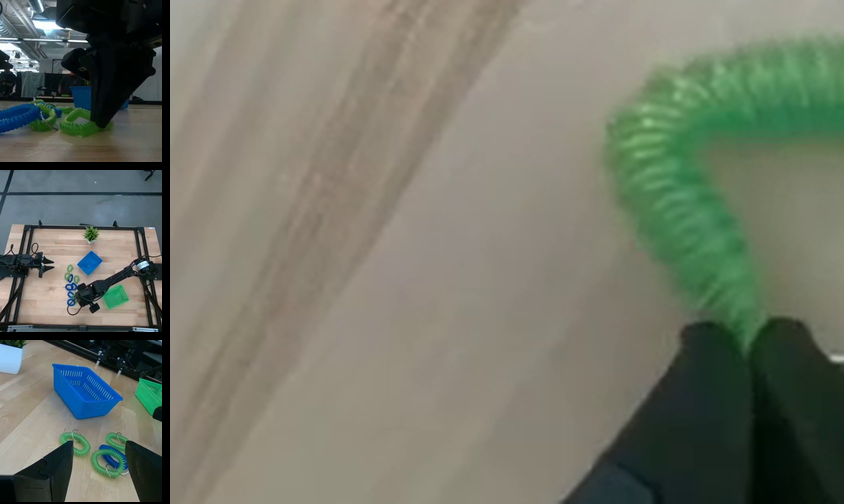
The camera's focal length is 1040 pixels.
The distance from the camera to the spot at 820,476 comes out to 7.2 cm.
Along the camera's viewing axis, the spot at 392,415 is 10.1 cm out.
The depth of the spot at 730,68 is 9.4 cm.
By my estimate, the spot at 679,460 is 7.4 cm from the camera.
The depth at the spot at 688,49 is 9.6 cm.
